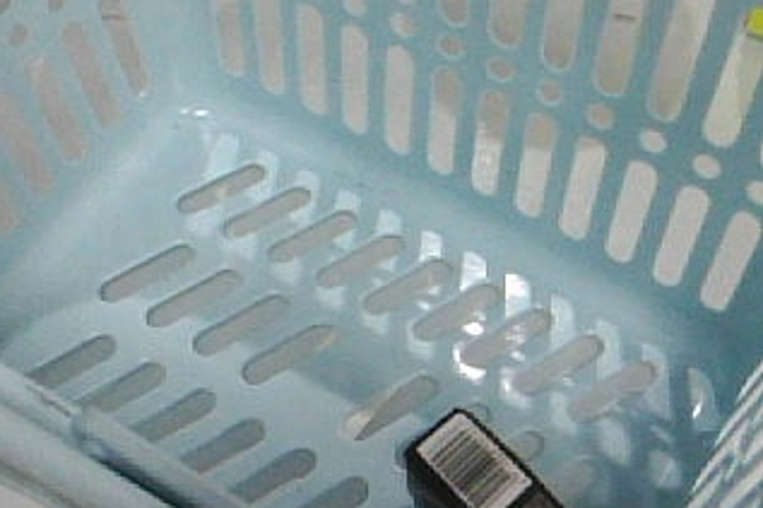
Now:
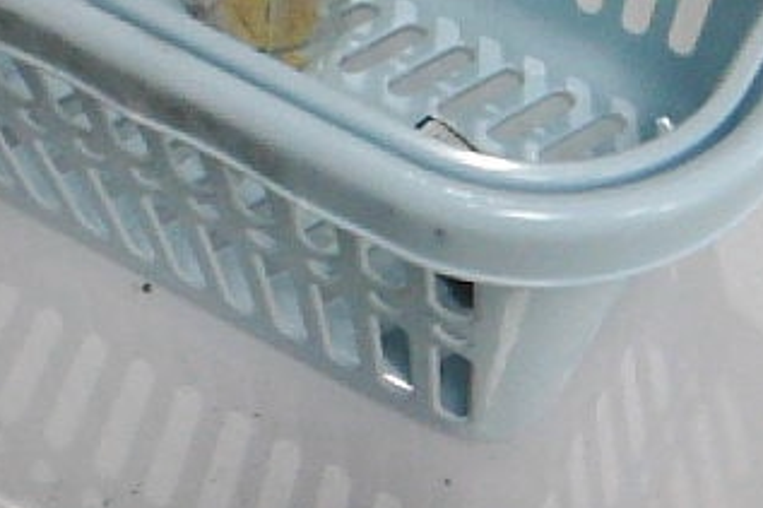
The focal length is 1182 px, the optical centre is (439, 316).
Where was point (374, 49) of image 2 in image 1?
[398, 285]
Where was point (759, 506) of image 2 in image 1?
out of view
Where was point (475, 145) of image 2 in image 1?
[501, 397]
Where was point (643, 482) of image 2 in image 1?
out of view
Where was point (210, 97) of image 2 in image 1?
out of view
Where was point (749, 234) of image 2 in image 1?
out of view
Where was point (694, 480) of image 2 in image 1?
out of view
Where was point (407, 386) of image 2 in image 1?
out of view
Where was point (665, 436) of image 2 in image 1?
out of view
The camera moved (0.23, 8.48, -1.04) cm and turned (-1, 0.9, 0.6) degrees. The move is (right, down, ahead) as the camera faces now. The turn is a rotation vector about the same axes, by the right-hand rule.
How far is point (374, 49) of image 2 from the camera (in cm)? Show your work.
In image 1: (398, 285)
Lens distortion: small
Corrected for the turn = (398, 285) rotated by (1, -0.9, -0.6) degrees = (379, 265)
Disparity in y = 265 − 49 = 216 px
Pixels from centre = 265 − 316 = -51 px
Depth = (focal length × move down − pixels from centre × move ahead) / disparity = (1182 × 8.48 − (-51) × (-1.04)) / 216 = (10023.36 − 53.04) / 216 = 9970.32 / 216 = 46.2 cm
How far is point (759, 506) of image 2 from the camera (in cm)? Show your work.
In image 1: out of view, so can't triangulate
Depth by eye ≈ 38.3 cm
